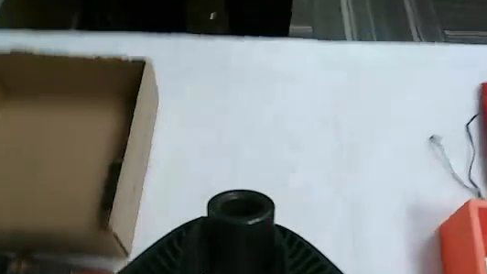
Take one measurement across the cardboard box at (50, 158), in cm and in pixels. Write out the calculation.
True size: about 16.4 cm
Opposite edges: (45, 251), (57, 56)
Size in pixels = sqrt((57 - 45)^2 + (251 - 56)^2) = 195 px
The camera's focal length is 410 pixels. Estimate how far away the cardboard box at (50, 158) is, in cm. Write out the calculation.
Depth = focal length * true size / size in pixels = 410 * 16.4 / 195 = 34.5 cm
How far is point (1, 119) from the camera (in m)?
0.377
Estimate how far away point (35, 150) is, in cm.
36.2
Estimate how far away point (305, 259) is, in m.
0.116
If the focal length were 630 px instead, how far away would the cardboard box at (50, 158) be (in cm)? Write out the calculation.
Depth = focal length * true size / size in pixels = 630 * 16.4 / 195 = 53.0 cm
